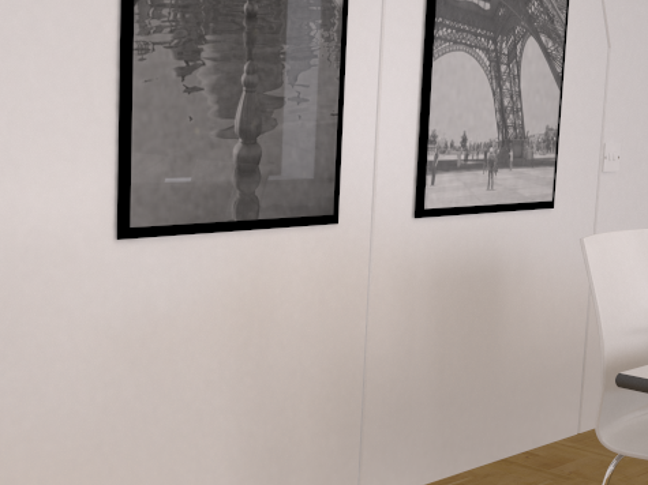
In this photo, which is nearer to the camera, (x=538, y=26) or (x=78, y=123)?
(x=78, y=123)

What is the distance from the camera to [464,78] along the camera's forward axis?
3787mm

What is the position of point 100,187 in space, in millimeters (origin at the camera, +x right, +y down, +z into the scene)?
(-522, -128, 2814)

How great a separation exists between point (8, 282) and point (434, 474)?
5.91 feet

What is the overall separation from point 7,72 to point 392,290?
148cm

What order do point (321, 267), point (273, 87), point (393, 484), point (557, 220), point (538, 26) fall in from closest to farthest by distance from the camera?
1. point (273, 87)
2. point (321, 267)
3. point (393, 484)
4. point (538, 26)
5. point (557, 220)

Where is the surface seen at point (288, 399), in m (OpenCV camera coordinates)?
(-0.10, 0.44, 3.38)

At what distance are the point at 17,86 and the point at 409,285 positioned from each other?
1.52 meters

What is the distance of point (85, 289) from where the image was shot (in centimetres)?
281

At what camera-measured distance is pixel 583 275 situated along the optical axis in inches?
177

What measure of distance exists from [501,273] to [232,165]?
4.39 feet

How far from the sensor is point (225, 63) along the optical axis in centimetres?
304

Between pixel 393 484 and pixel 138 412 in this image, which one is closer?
pixel 138 412

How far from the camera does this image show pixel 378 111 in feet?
11.6

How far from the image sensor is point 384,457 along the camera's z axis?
147 inches

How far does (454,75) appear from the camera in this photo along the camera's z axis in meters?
3.75

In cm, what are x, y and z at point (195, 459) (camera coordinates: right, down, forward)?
(-34, 57, 314)

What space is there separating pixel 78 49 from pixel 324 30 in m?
0.80

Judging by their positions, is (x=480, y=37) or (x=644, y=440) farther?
(x=480, y=37)

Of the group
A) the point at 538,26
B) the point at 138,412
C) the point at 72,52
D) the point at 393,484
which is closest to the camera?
the point at 72,52

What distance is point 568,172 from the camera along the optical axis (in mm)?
4341

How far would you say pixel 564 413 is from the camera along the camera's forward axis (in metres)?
4.52

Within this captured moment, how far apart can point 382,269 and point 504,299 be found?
0.68 metres
